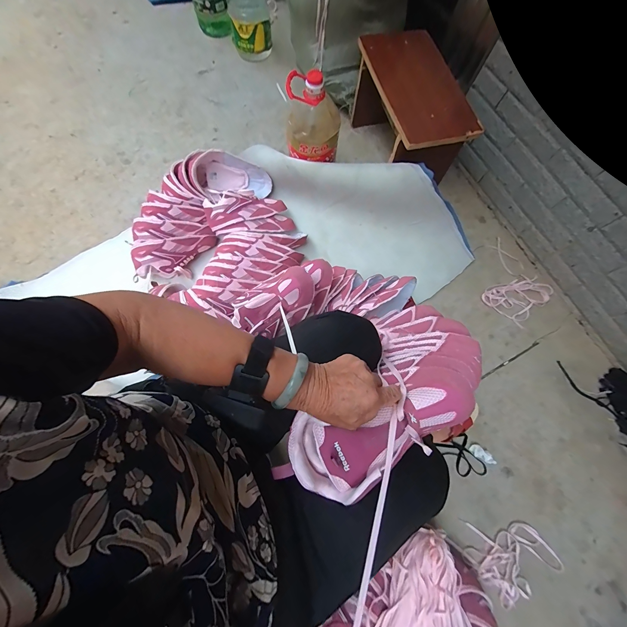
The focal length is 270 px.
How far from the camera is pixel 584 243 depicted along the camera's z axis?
793 millimetres

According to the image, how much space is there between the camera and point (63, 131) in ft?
3.379

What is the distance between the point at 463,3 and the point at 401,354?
1.101m

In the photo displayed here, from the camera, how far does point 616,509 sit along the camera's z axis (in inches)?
28.71

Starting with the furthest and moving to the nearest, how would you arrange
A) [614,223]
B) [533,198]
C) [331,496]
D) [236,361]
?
[533,198], [614,223], [331,496], [236,361]

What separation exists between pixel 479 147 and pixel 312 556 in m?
1.243

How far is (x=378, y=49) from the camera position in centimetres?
85.9

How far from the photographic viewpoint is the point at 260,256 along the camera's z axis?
806mm

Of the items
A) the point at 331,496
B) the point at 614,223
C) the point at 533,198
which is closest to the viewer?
the point at 331,496

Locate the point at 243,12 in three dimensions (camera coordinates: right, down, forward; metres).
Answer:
(-0.269, -1.155, 1.048)

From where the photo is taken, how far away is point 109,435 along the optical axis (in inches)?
7.62

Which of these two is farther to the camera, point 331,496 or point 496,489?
point 496,489

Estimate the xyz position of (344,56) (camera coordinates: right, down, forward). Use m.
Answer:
(0.108, -0.899, 0.954)

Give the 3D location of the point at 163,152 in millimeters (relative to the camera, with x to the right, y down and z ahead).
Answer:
(-577, -619, 1047)

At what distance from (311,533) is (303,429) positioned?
0.119 meters

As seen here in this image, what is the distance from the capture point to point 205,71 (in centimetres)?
115.8

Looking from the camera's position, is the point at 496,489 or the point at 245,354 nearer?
the point at 245,354

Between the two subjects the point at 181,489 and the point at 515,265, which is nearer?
the point at 181,489

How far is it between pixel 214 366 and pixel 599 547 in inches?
43.37

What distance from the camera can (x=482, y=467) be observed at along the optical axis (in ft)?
2.530

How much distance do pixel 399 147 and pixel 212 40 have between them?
3.580ft

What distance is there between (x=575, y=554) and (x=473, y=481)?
29.8cm

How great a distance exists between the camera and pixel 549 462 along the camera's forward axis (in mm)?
774
